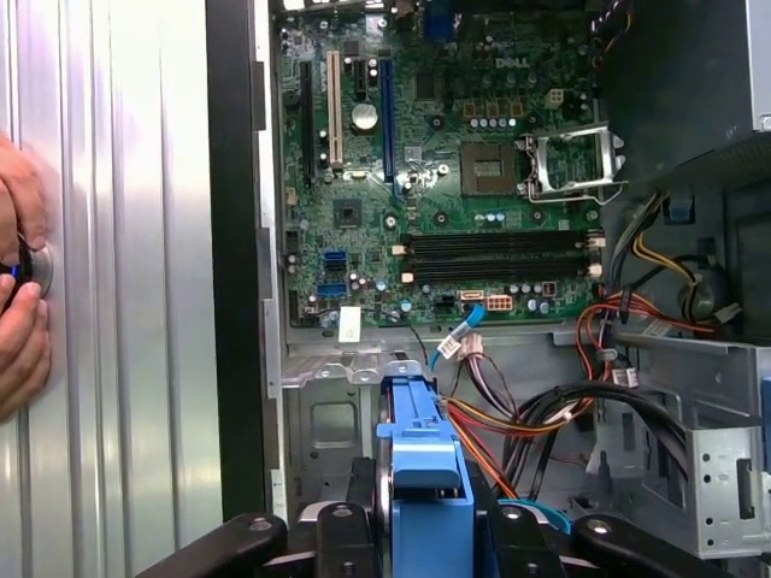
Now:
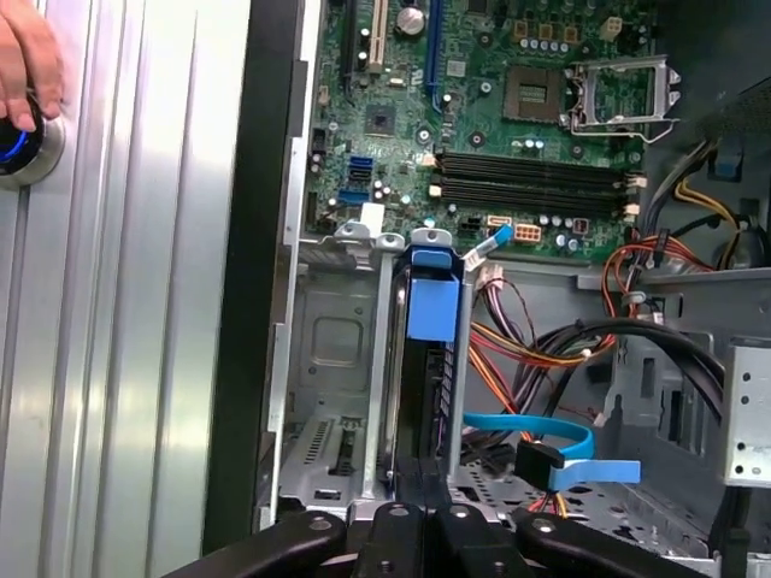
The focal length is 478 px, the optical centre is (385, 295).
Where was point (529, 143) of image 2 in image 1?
[490, 217]
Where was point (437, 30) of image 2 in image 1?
[391, 120]
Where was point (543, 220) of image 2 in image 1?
[513, 289]
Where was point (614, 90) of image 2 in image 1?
[565, 155]
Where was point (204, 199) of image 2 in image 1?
[191, 304]
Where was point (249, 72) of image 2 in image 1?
[216, 248]
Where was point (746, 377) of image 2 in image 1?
[705, 458]
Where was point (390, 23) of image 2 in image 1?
[346, 119]
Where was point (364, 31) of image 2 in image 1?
[322, 133]
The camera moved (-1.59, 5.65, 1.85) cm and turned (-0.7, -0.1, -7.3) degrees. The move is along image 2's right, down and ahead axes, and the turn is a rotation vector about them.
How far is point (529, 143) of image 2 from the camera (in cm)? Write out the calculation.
Same point in image 1: (490, 217)
Lens distortion: small
Without the rotation = (490, 217) rotated by (0.7, 0.1, 7.3) degrees = (501, 225)
Disparity in y = 225 − 143 = 82 px
Pixels from centre = 225 − 295 = -70 px
Depth = (focal length × move down − pixels from centre × move ahead) ÷ disparity = (478 × 5.65 − (-70) × 1.85) ÷ 82 = (2700.7 − (-129.5)) ÷ 82 = 2830.2 ÷ 82 = 34.5 cm
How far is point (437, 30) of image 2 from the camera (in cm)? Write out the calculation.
Same point in image 1: (391, 120)
Lens distortion: small
Without the rotation = (391, 120) rotated by (0.7, 0.1, 7.3) degrees = (415, 116)
Disparity in y = 116 − 30 = 86 px
Pixels from centre = 116 − 295 = -179 px
Depth = (focal length × move down − pixels from centre × move ahead) ÷ disparity = (478 × 5.65 − (-179) × 1.85) ÷ 86 = (2700.7 − (-331.15)) ÷ 86 = 3031.85 ÷ 86 = 35.3 cm
